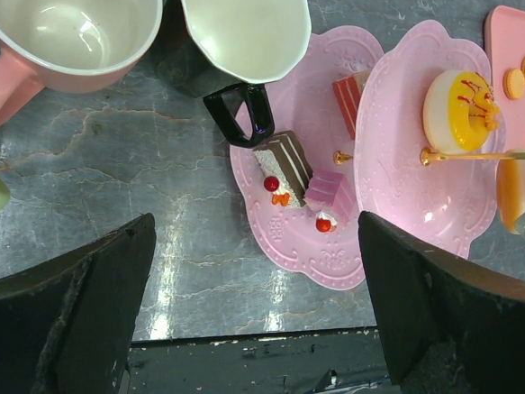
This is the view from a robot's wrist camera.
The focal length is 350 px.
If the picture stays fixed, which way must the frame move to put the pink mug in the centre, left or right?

left

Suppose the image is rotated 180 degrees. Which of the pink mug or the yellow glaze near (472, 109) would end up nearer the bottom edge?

the pink mug

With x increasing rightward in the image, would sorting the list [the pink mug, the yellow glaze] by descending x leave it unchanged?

no

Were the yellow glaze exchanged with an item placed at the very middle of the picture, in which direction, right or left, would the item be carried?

right

